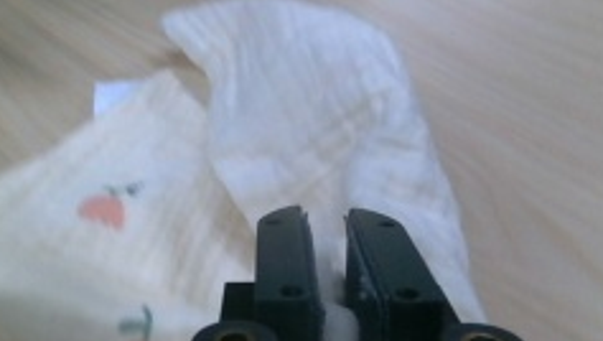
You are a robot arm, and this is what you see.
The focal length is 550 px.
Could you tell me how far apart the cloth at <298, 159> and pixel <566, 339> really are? 4.1 inches
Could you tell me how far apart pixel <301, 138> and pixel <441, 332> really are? 4.6 inches
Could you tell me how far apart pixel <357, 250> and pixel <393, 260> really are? 0.3 inches
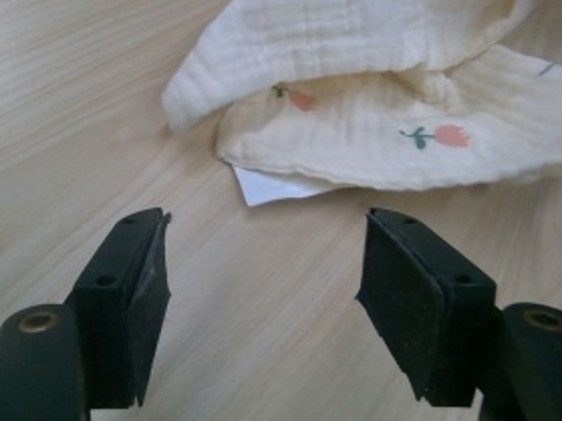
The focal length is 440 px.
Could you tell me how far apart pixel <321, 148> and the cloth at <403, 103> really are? 2.3 inches
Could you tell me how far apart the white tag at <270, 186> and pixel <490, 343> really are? 4.8 inches
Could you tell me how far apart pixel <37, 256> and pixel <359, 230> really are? 5.0 inches
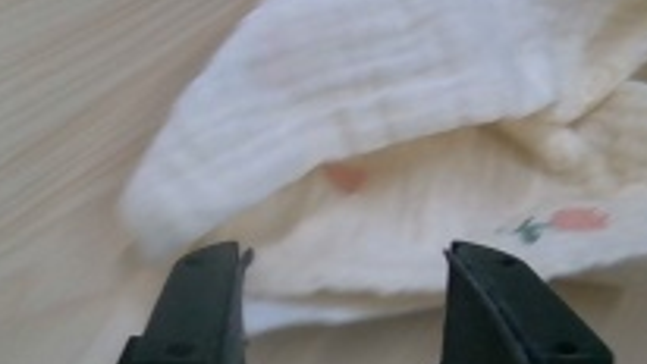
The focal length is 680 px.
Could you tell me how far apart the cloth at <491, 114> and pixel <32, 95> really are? 5.6 inches
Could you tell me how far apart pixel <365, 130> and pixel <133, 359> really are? 5.3 inches
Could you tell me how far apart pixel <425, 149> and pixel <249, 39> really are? 2.6 inches
